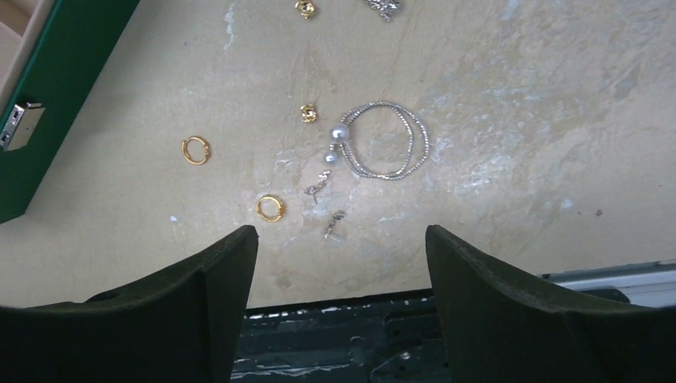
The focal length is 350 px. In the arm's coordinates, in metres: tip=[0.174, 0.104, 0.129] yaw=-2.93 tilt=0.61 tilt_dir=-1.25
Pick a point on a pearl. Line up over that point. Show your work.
Pearl: at (339, 135)
Spot straight below the gripper: (353, 171)
Error right in the picture ≈ -0.009 m
Error up in the picture ≈ 0.029 m
Picture right, in the arm's axes = (cos(yaw), sin(yaw)) = (cos(-2.93), sin(-2.93)) = (-0.978, -0.210)
Picture up, in the arm's axes = (-sin(yaw), cos(yaw)) = (0.210, -0.978)
Move = error right × picture right + error up × picture up = -0.009 × (-0.978, -0.210) + 0.029 × (0.210, -0.978) = (0.015, -0.026) m
New position = tip + move = (0.174, 0.104) + (0.015, -0.026) = (0.189, 0.078) m
Length of the move = √(0.015² + (-0.026)²) = 0.030 m
Already lined up (within 0.02 m)? 0.030 ≥ 0.02, so no
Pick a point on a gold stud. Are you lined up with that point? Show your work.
Gold stud: at (308, 112)
Spot straight below the gripper: (353, 171)
Error right in the picture ≈ -0.034 m
Error up in the picture ≈ 0.044 m
Picture right, in the arm's axes = (cos(yaw), sin(yaw)) = (cos(-2.93), sin(-2.93)) = (-0.978, -0.210)
Picture up, in the arm's axes = (-sin(yaw), cos(yaw)) = (0.210, -0.978)
Move = error right × picture right + error up × picture up = -0.034 × (-0.978, -0.210) + 0.044 × (0.210, -0.978) = (0.042, -0.036) m
New position = tip + move = (0.174, 0.104) + (0.042, -0.036) = (0.216, 0.068) m
Length of the move = √(0.042² + (-0.036)²) = 0.055 m
Lined up (within 0.02 m)? 0.055 ≥ 0.02, so no
